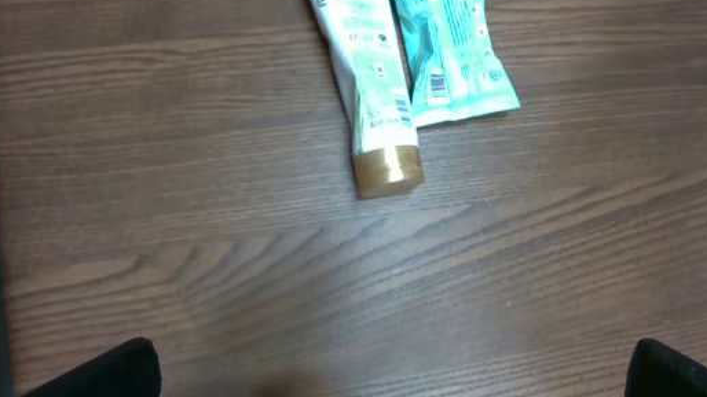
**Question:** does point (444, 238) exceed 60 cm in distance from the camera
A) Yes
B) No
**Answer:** B

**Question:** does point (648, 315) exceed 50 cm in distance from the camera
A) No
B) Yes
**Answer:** A

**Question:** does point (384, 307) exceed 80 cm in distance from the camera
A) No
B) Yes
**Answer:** A

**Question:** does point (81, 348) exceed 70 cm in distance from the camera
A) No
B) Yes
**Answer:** A

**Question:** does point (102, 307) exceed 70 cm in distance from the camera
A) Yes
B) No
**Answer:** B

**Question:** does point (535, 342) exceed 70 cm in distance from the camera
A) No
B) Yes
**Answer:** A

